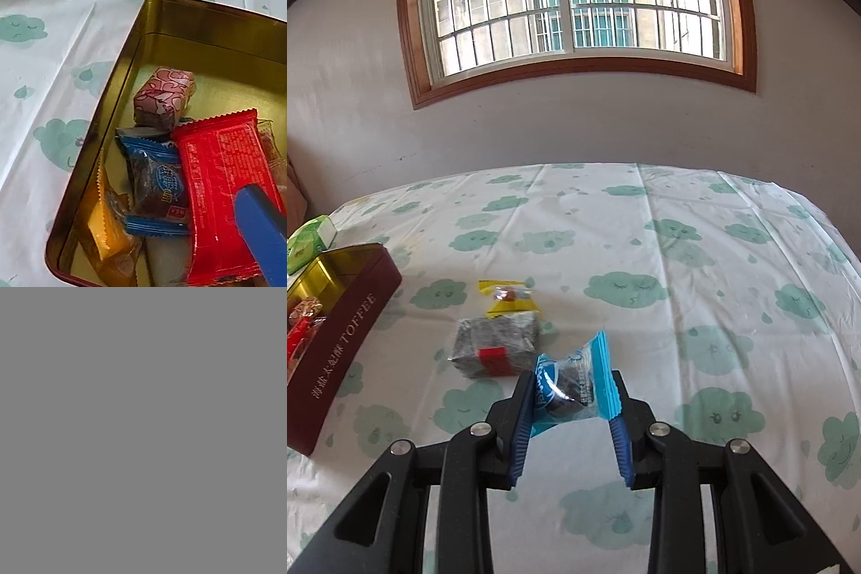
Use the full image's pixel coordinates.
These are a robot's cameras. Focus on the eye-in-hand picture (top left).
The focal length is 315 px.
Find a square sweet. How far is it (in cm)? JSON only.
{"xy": [164, 95], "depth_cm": 21.3}
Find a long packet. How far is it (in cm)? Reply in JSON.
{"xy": [217, 189], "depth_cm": 16.4}
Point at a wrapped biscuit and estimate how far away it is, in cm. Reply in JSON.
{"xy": [155, 184], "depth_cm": 16.8}
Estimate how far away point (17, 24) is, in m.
0.320
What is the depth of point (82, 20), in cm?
32.1
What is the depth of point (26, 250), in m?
0.181
